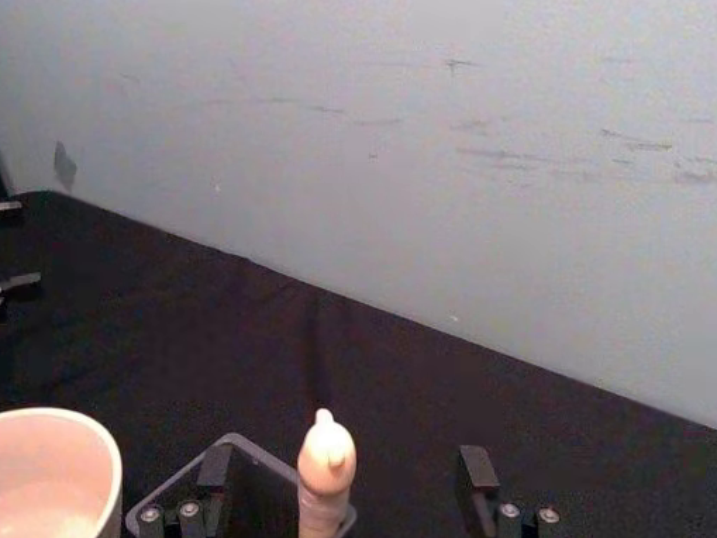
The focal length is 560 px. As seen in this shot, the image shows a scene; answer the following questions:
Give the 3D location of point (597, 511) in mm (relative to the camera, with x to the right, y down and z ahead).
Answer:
(139, 141, 325)

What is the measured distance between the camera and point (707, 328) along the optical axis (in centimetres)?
36.9

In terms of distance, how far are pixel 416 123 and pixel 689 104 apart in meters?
0.176

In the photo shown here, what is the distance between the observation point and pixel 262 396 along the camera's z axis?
41.1cm

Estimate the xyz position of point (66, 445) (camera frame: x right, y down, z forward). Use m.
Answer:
(-0.163, 0.099, 0.295)

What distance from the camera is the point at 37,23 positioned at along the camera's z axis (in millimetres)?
669

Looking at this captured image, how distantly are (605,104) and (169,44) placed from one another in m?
0.411

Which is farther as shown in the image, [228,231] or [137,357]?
[228,231]

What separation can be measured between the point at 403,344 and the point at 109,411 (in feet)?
0.778

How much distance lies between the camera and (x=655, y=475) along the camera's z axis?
0.347m

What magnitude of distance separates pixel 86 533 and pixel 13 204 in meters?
0.243

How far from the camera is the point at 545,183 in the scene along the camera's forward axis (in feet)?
1.280

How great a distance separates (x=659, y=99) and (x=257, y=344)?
33.5 centimetres

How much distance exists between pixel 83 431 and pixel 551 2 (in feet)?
1.201

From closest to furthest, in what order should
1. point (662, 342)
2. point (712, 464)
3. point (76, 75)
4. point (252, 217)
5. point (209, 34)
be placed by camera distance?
point (712, 464)
point (662, 342)
point (209, 34)
point (252, 217)
point (76, 75)

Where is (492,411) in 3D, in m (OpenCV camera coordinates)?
(0.094, 0.102, 0.397)

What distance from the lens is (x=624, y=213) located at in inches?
14.53

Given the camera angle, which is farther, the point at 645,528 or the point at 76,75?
the point at 76,75

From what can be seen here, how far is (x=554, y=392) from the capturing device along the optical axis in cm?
41.4

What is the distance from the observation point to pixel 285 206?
1.799 ft

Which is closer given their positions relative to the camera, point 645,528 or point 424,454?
point 645,528

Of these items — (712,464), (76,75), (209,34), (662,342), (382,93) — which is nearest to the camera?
(712,464)

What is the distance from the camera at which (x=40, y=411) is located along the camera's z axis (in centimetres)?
29.6
